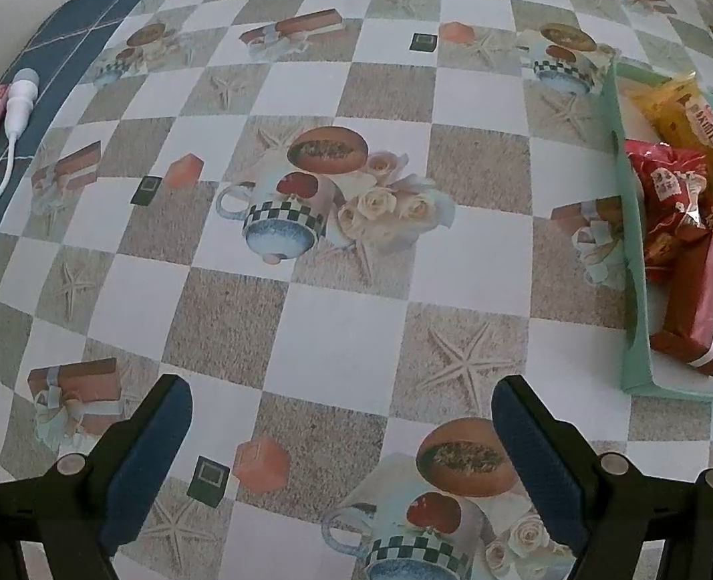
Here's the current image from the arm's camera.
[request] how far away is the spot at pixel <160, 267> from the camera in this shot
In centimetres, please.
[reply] 24
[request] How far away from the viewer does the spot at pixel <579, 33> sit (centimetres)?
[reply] 28
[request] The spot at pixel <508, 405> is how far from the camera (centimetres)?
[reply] 10
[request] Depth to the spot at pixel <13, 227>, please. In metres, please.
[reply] 0.28
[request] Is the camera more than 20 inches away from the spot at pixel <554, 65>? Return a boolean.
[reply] false
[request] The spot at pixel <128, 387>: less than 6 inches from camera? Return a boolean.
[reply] false
